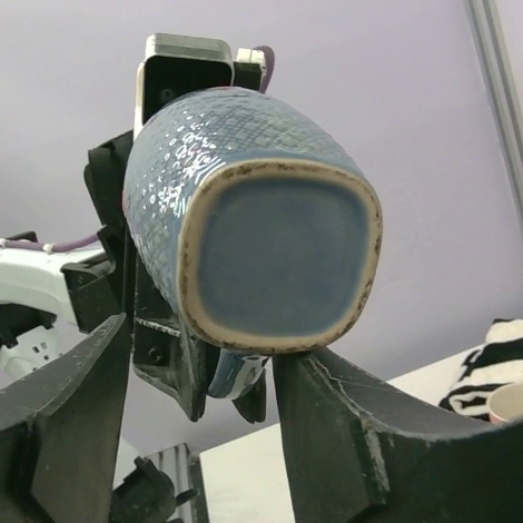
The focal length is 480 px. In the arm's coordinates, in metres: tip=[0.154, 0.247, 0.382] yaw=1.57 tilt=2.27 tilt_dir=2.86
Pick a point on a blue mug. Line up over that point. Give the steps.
Blue mug: pixel (250, 199)
Where the gripper would land: (215, 369)
Error right in the image ≈ 0.022 m
Error up in the image ≈ -0.053 m (measured in the arm's xy plane; from this camera angle, the point appears above the landing spot)
Image right, in the arm's axes = (cos(yaw), sin(yaw)) = (cos(1.57), sin(1.57)) = (0.001, 1.000)
Image up, in the arm's axes = (-sin(yaw), cos(yaw)) = (-1.000, 0.001)
Move = error right × image right + error up × image up = 0.022 × (0.001, 1.000) + (-0.053) × (-1.000, 0.001) = (0.053, 0.022) m
New position = tip + move = (0.154, 0.247) + (0.053, 0.022) = (0.207, 0.269) m
Distance to move = √(0.053² + 0.022²) = 0.057 m
Lined up already (within 0.02 m)? 0.057 ≥ 0.02, so no
